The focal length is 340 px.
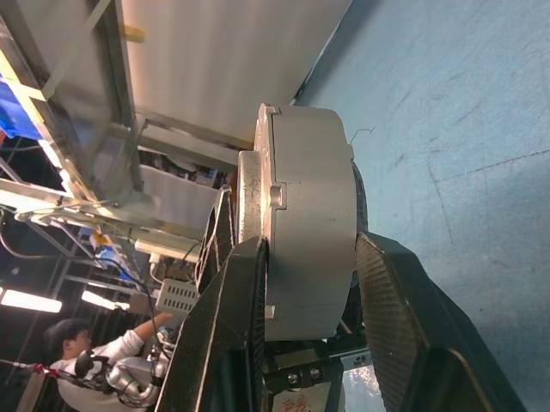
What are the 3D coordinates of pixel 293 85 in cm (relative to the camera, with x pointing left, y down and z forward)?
(-5.5, -30.8, 85.6)

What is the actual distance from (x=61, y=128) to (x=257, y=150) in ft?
1.80

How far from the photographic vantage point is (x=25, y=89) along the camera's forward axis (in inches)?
17.20

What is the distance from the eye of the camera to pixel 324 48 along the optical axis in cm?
73.9

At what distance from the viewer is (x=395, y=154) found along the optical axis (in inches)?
11.67

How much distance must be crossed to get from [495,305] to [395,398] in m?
0.13

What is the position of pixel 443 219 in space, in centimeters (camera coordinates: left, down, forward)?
(-11.0, 0.8, 21.8)

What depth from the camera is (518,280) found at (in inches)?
6.28

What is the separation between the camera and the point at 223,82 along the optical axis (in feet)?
2.88

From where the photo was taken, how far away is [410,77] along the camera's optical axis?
0.31m

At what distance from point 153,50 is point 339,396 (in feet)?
2.85

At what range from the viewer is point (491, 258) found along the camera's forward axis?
17.6cm

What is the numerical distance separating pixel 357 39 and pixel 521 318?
0.48m

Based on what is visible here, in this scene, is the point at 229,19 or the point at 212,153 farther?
the point at 212,153

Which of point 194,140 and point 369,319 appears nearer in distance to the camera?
point 369,319

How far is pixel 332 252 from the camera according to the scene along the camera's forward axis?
96mm

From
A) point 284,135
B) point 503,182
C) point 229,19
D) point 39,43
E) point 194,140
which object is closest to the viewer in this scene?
point 284,135

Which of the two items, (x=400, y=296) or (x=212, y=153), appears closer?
(x=400, y=296)

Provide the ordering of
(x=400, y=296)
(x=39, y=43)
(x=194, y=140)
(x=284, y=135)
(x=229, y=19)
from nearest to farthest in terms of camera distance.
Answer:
1. (x=400, y=296)
2. (x=284, y=135)
3. (x=39, y=43)
4. (x=229, y=19)
5. (x=194, y=140)

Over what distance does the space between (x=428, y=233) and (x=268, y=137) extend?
0.17 metres

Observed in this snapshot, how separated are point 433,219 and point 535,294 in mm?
83

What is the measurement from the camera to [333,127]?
112 millimetres

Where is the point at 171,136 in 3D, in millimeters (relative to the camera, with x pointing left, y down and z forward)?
(317, -223, 1074)
